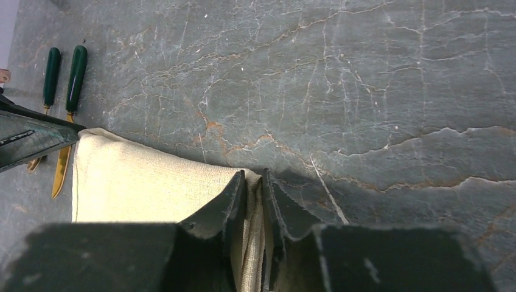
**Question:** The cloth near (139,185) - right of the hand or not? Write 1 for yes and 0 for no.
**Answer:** 0

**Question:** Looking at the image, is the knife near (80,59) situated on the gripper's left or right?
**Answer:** left

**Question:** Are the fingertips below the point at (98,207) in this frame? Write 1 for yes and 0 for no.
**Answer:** 0

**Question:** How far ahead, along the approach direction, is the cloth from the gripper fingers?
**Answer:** 3.0 centimeters

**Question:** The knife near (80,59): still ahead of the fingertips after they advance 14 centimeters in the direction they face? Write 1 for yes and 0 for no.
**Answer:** 1

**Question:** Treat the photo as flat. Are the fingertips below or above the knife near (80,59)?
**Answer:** below

